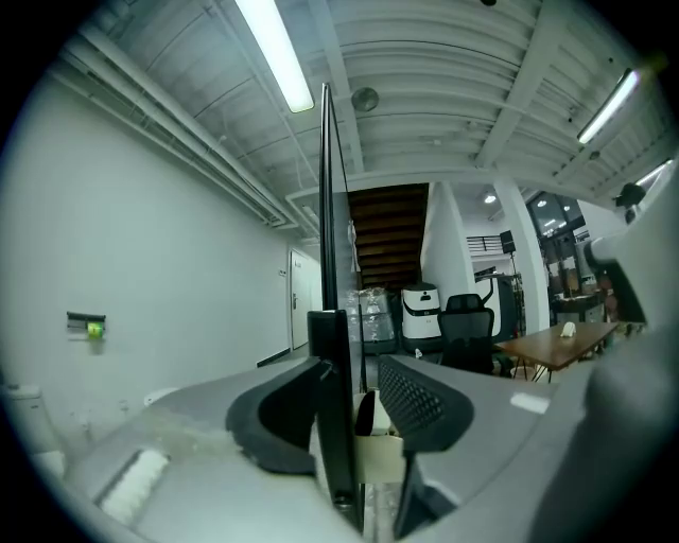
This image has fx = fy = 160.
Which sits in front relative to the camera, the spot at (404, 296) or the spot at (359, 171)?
The spot at (359, 171).
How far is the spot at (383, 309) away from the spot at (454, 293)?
1.04 meters.
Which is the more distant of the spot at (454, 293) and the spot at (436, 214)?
The spot at (436, 214).
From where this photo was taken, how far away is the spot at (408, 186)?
2.02 meters.
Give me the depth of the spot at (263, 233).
2.38 meters.
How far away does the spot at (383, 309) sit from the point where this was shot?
2.39 meters.
